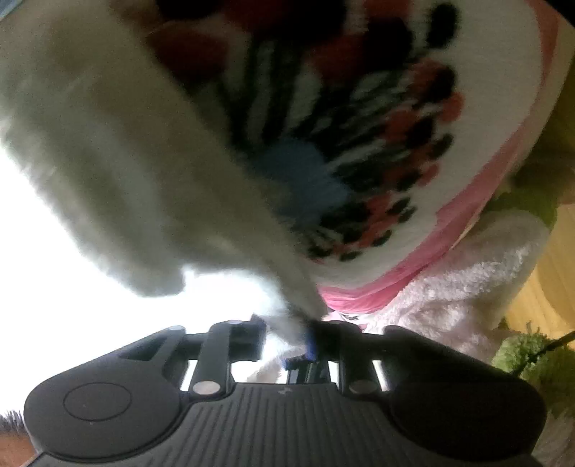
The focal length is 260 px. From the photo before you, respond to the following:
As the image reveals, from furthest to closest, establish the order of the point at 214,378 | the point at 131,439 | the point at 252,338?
1. the point at 252,338
2. the point at 214,378
3. the point at 131,439

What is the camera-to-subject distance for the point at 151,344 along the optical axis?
7.8 cm

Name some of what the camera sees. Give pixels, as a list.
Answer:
- fluffy white garment [144,162]

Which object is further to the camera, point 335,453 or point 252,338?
point 252,338

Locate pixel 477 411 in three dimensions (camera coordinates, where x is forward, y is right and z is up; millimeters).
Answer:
(42, 44, -38)

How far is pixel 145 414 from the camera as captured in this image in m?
0.045

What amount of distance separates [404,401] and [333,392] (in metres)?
0.017

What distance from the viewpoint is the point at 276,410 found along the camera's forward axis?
5.2 cm

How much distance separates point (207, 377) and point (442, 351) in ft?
0.227

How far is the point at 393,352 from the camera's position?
0.237 ft

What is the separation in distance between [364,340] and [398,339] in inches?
0.45

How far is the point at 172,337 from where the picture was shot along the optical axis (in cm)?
8.2

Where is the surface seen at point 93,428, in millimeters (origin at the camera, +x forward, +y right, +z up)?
(36, -41, -39)

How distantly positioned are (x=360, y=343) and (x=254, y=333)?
0.039 meters

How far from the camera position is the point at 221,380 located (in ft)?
0.202

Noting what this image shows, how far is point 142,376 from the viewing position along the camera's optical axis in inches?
2.26

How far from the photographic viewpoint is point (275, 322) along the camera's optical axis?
4.45 inches

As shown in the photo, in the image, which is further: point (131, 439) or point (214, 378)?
point (214, 378)
